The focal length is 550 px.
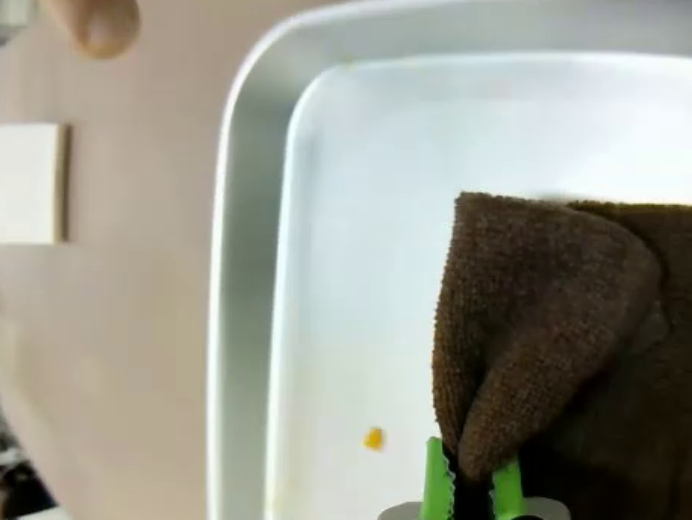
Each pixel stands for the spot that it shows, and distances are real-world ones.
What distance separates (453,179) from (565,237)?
0.217 feet

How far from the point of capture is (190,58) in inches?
11.78

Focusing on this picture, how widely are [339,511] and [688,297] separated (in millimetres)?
170

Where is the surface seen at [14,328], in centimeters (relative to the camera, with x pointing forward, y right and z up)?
(62.7, -43.2, -7.9)

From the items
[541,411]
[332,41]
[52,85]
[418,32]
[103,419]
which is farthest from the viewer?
[52,85]

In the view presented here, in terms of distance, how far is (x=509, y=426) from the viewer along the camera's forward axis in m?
0.116

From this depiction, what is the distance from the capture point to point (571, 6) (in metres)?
0.137

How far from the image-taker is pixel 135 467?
0.376m

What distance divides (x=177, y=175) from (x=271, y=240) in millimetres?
99

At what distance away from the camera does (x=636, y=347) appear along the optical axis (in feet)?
0.422

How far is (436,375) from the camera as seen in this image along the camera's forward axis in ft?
0.435

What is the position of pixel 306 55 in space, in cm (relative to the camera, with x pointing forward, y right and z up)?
(21.4, -1.6, 8.3)

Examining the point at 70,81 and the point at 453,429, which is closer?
the point at 453,429

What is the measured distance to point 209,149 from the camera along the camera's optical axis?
0.934 ft

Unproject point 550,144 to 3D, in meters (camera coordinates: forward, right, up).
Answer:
(0.160, 0.062, 0.036)

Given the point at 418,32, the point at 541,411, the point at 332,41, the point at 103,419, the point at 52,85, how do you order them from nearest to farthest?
1. the point at 541,411
2. the point at 418,32
3. the point at 332,41
4. the point at 103,419
5. the point at 52,85

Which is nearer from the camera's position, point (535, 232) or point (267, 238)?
point (535, 232)

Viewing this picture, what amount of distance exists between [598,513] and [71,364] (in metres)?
0.459

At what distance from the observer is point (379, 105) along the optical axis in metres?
0.206

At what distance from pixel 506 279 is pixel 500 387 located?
2.6 centimetres

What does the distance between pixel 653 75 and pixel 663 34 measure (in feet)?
0.042

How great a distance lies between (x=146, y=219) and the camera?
33.7 centimetres

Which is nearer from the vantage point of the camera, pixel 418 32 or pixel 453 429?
pixel 453 429
